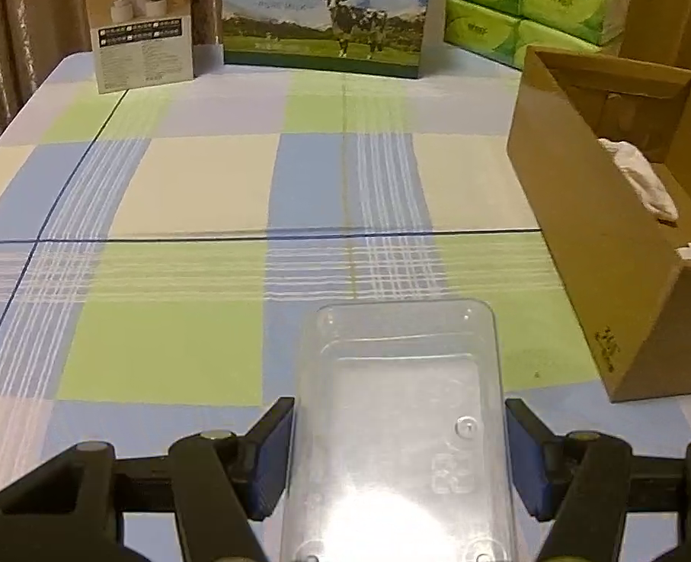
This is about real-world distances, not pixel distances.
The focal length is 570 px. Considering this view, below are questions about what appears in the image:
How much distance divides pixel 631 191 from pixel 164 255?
359mm

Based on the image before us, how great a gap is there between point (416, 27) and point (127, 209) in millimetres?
423

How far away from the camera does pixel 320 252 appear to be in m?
0.471

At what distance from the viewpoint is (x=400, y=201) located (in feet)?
1.724

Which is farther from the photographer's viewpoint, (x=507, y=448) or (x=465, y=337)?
(x=465, y=337)

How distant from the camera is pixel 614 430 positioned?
343mm

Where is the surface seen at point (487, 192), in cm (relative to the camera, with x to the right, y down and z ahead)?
(13.8, -8.7, 54.2)

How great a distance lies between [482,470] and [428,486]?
1.3cm

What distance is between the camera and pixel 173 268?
451mm

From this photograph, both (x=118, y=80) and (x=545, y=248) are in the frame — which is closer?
(x=545, y=248)

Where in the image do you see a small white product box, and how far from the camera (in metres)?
[139, 9], 0.611 metres

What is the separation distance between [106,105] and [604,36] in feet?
2.141

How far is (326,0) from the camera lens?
664mm

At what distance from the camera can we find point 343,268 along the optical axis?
0.459m

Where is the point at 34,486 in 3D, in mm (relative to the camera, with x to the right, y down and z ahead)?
(-51, 33, 79)

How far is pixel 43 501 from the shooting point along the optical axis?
0.079m

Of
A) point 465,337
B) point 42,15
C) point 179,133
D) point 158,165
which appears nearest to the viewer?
point 465,337

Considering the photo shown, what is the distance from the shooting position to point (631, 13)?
0.790m

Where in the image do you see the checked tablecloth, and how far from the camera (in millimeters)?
(174, 259), 459 millimeters

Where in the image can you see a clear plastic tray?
(399, 436)
